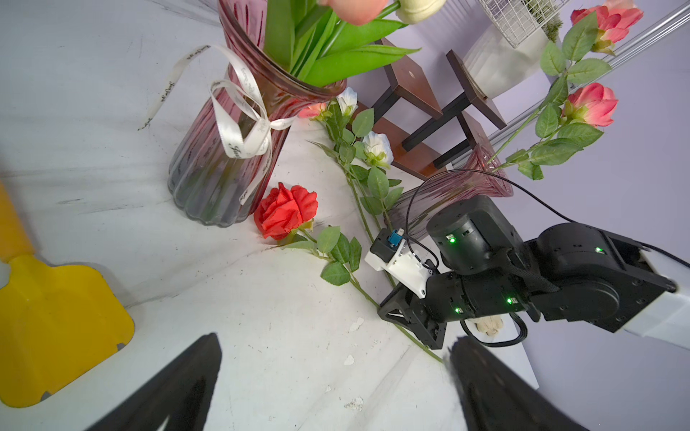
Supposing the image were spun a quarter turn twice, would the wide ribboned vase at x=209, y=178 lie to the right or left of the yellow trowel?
left
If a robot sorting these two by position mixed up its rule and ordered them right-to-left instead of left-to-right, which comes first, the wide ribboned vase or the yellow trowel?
the wide ribboned vase
